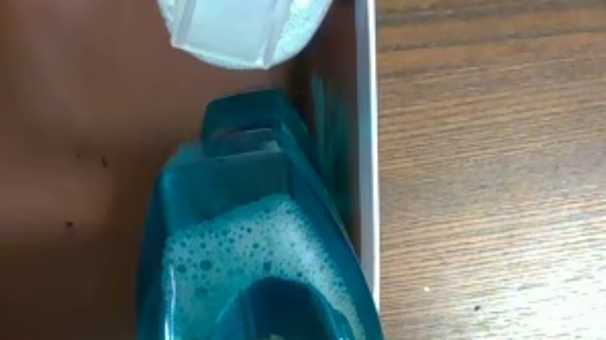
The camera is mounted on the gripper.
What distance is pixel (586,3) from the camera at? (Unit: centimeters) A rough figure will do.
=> 26 cm
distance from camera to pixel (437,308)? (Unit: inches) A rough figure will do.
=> 11 in
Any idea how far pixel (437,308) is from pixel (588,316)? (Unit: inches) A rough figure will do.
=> 3 in
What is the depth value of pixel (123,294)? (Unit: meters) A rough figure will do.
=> 0.25 m
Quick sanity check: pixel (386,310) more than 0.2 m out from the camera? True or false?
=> true
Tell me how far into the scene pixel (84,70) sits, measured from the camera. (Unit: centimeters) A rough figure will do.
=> 24 cm
